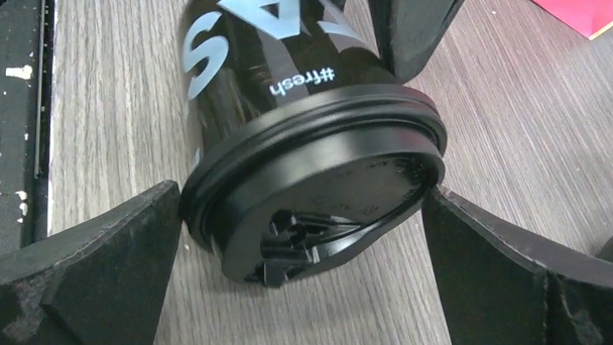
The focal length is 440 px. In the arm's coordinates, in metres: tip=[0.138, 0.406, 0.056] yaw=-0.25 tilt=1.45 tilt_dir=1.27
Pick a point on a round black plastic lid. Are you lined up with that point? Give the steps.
Round black plastic lid: pixel (319, 178)
Where the gripper would land if lowered straight down: (300, 195)
Error right in the picture ≈ -0.010 m (measured parallel to the ground, though from here the point appears right of the landing spot)
Error up in the picture ≈ -0.014 m (measured parallel to the ground, though from here the point appears above the landing spot)
Picture right, in the arm's axes = (cos(yaw), sin(yaw)) = (cos(-0.25), sin(-0.25)) = (0.969, -0.247)
Picture up, in the arm's axes = (-sin(yaw), cos(yaw)) = (0.247, 0.969)
Move = error right × picture right + error up × picture up = -0.010 × (0.969, -0.247) + (-0.014) × (0.247, 0.969) = (-0.013, -0.011) m
New position = tip + move = (0.138, 0.406) + (-0.013, -0.011) = (0.125, 0.395) m
Distance to move = √((-0.013)² + (-0.011)²) = 0.017 m
Lined up (within 0.02 m)? 0.017 < 0.02, so yes
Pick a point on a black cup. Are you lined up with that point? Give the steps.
Black cup: pixel (316, 137)
Where the gripper would land if lowered straight down: (300, 195)
Error right in the picture ≈ -0.012 m (measured parallel to the ground, though from here the point appears right of the landing spot)
Error up in the picture ≈ -0.005 m (measured parallel to the ground, though from here the point appears above the landing spot)
Picture right, in the arm's axes = (cos(yaw), sin(yaw)) = (cos(-0.25), sin(-0.25)) = (0.969, -0.247)
Picture up, in the arm's axes = (-sin(yaw), cos(yaw)) = (0.247, 0.969)
Move = error right × picture right + error up × picture up = -0.012 × (0.969, -0.247) + (-0.005) × (0.247, 0.969) = (-0.013, -0.002) m
New position = tip + move = (0.138, 0.406) + (-0.013, -0.002) = (0.125, 0.404) m
Distance to move = √((-0.013)² + (-0.002)²) = 0.013 m
Lined up (within 0.02 m)? 0.013 < 0.02, so yes
